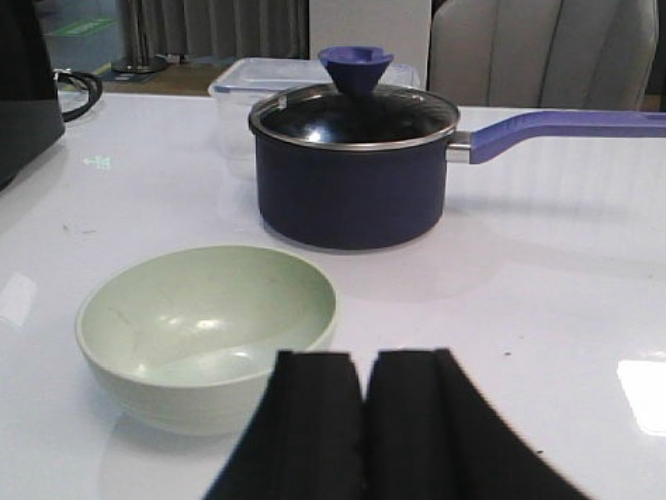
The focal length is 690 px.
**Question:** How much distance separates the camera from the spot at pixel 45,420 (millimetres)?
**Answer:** Around 380 mm.

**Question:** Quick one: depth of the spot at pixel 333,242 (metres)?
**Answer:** Depth: 0.543 m.

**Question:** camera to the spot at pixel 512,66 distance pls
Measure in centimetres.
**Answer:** The depth is 157.0 cm.

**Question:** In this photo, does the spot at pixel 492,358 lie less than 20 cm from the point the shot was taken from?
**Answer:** No.

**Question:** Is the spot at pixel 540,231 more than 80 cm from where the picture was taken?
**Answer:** No.

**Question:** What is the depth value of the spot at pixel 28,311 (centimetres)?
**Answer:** About 47.2 cm from the camera.

